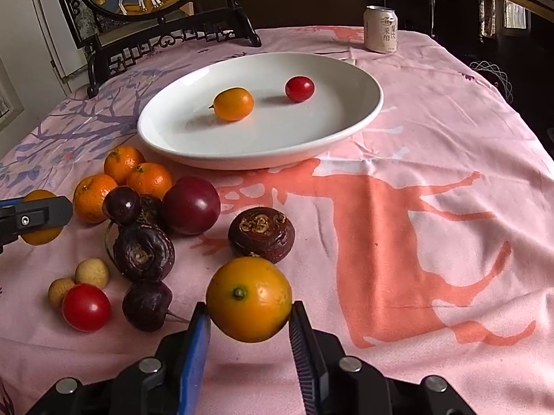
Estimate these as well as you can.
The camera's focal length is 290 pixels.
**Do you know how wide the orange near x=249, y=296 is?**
~3.4 centimetres

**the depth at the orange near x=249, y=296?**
~10.5 centimetres

